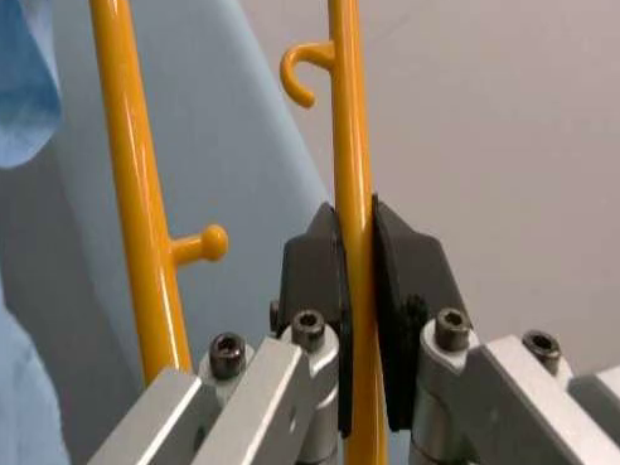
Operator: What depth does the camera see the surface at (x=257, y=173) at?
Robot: Around 66.3 cm.
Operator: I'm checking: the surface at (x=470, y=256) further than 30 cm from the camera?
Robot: Yes.
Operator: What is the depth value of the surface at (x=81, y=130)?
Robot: Around 66.4 cm.
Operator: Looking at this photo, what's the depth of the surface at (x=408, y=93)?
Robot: Around 74.1 cm.
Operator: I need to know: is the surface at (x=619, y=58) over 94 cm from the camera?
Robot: No.
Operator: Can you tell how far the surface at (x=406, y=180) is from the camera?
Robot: Around 71.8 cm.
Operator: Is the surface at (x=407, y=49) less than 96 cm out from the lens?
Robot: Yes.
